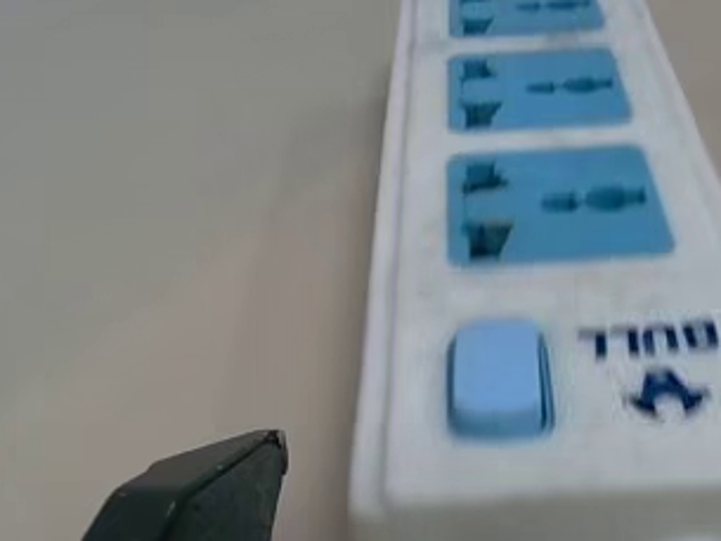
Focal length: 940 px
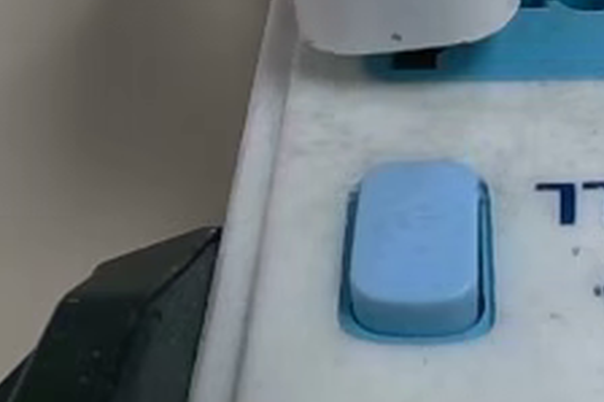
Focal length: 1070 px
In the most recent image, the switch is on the right.
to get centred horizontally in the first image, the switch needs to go left.
